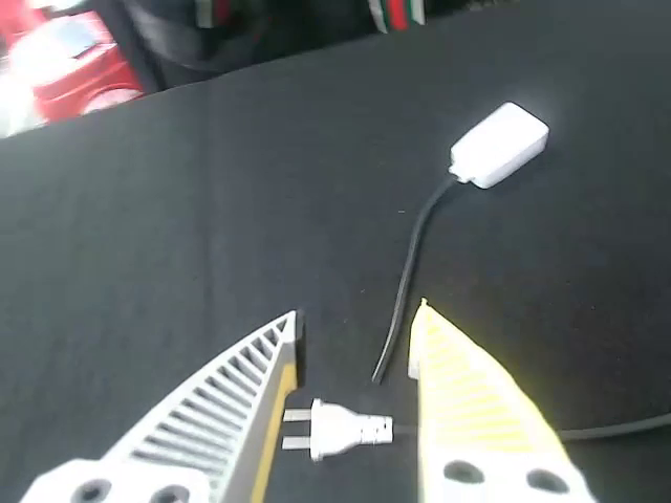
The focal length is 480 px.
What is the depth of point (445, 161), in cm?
29.3
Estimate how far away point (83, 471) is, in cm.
7.2
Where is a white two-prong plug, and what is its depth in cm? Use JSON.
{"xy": [336, 429], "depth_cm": 22.4}
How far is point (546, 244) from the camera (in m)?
0.256
